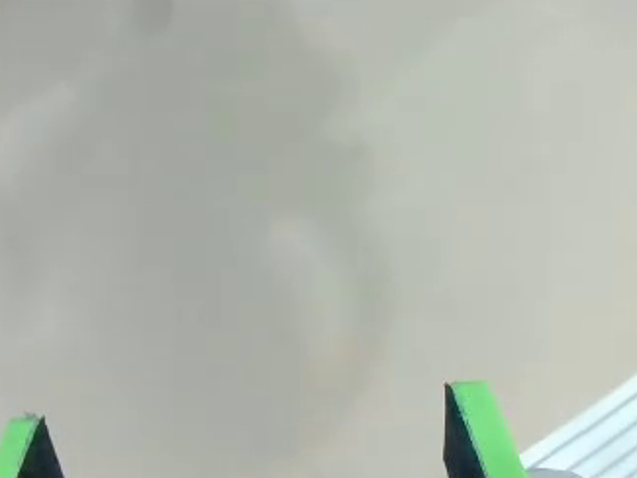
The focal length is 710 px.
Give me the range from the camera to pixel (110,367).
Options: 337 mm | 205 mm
337 mm
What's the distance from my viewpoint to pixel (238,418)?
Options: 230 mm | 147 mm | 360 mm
360 mm
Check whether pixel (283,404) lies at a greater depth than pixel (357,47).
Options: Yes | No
Yes
